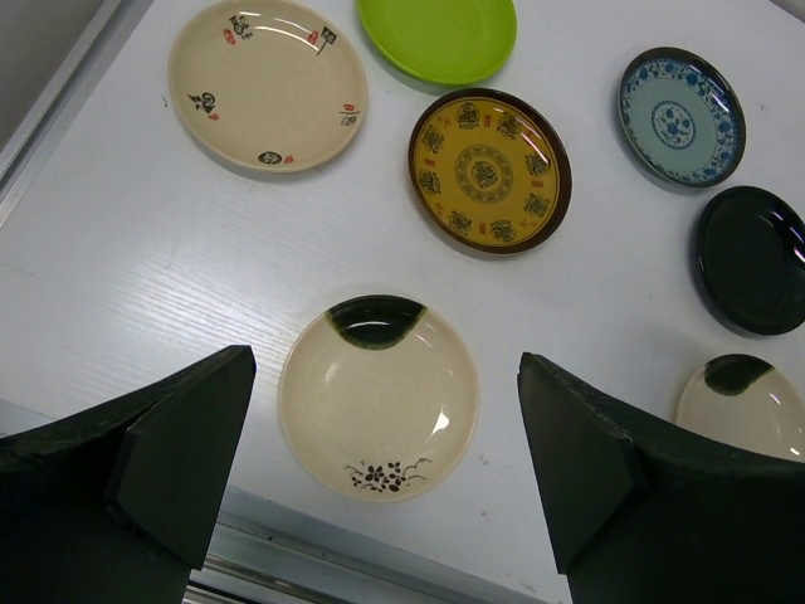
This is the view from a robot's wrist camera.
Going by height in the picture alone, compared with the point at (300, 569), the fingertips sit higher.
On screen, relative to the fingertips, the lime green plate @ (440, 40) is higher.
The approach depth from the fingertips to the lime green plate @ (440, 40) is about 38.4 cm.
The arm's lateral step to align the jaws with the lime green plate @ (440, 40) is 3.7 cm right.
